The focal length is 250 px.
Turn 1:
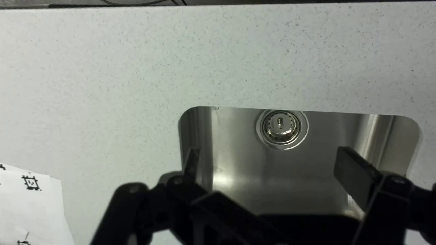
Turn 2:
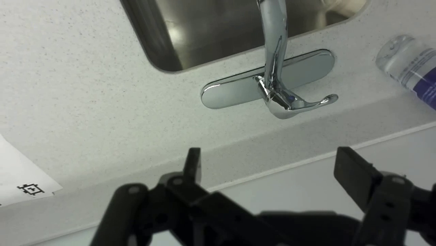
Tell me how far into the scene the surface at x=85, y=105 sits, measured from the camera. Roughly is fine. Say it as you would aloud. forty-four centimetres
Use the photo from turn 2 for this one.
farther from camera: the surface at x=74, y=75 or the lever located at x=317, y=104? the surface at x=74, y=75
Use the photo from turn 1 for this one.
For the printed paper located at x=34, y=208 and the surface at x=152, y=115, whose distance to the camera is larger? the printed paper located at x=34, y=208
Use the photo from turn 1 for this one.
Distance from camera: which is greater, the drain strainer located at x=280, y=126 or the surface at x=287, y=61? the drain strainer located at x=280, y=126
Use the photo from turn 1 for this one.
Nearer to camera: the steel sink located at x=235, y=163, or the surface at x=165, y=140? the surface at x=165, y=140
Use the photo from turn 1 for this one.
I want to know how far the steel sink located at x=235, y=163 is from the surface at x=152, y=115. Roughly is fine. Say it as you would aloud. twenty-eight centimetres
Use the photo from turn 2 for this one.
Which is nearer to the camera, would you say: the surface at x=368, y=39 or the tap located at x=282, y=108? the tap located at x=282, y=108
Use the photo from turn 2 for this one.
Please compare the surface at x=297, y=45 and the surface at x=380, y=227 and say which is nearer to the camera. the surface at x=380, y=227
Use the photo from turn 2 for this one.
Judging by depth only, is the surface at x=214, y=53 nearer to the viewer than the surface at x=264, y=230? no
